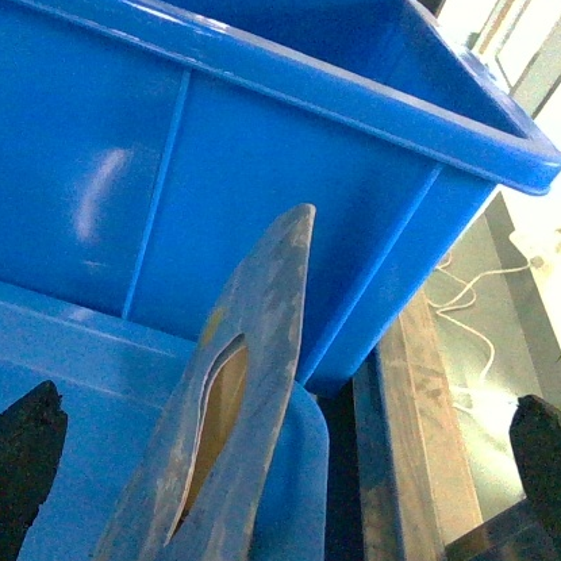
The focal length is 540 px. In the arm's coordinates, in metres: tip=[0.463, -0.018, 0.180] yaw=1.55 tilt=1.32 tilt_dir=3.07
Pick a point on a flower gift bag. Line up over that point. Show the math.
Flower gift bag: pixel (264, 323)
Going straight down, the gripper lands at: (286, 399)
Offset right in the picture ≈ -0.005 m
Offset up in the picture ≈ 0.015 m
Picture right, in the arm's axes = (cos(yaw), sin(yaw)) = (cos(1.55), sin(1.55)) = (0.021, 1.000)
Picture up, in the arm's axes = (-sin(yaw), cos(yaw)) = (-1.000, 0.021)
Move = offset right × picture right + offset up × picture up = -0.005 × (0.021, 1.000) + 0.015 × (-1.000, 0.021) = (-0.015, -0.005) m
New position = tip + move = (0.463, -0.018) + (-0.015, -0.005) = (0.448, -0.023) m
Length of the move = √((-0.015)² + (-0.005)²) = 0.016 m
Lined up before moving (within 0.02 m)? 0.016 < 0.02, so yes
